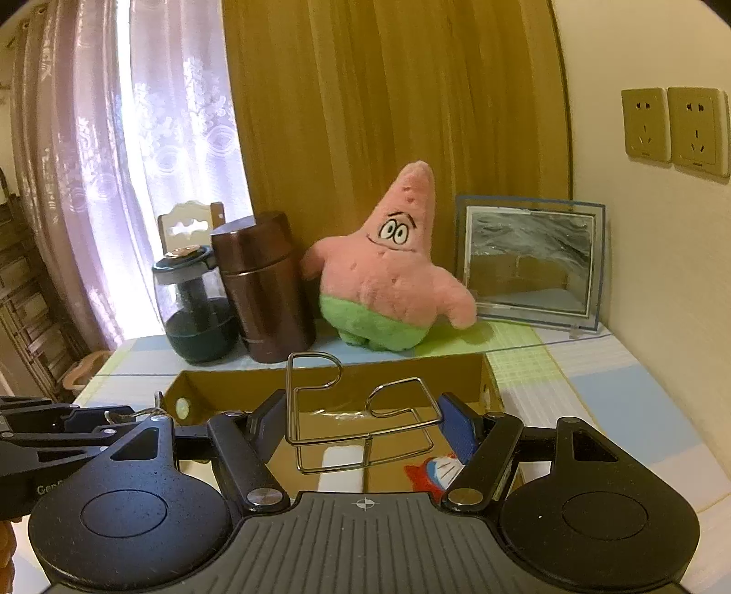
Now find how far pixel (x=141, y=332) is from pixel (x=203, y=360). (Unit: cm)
Roughly 139.7 cm
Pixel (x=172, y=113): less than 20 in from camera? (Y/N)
N
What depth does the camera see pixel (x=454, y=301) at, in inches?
Roughly 16.1 in
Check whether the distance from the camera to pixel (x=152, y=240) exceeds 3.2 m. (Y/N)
N
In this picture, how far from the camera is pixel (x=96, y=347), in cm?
Roughly 160.5 cm
